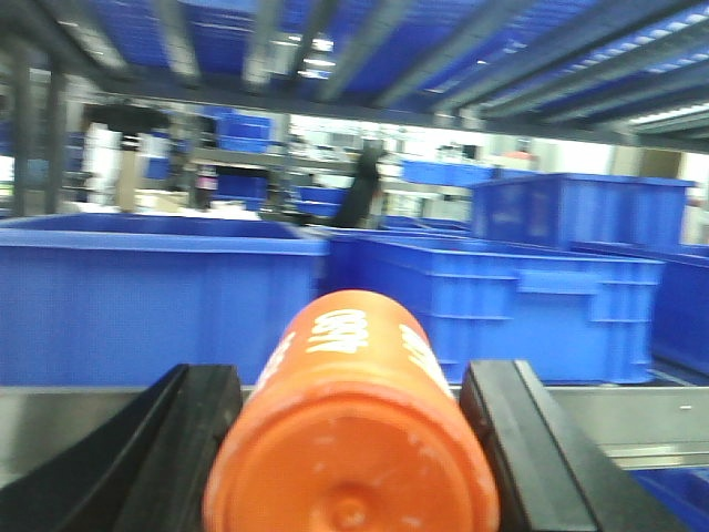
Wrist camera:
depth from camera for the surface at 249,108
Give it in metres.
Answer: Along the camera's viewing axis, the surface at 249,108 is 1.434 metres out.
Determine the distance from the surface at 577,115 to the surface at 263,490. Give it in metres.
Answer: The surface at 263,490 lies at a distance from the surface at 577,115 of about 1.650 metres.
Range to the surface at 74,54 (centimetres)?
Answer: Seen from the camera, the surface at 74,54 lies at a depth of 116.8 centimetres.
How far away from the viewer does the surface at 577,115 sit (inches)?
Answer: In camera coordinates, the surface at 577,115 has a depth of 60.3 inches.
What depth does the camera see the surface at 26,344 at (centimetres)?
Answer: The estimated depth of the surface at 26,344 from the camera is 54.3 centimetres.
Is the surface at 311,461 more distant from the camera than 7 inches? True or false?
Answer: False.
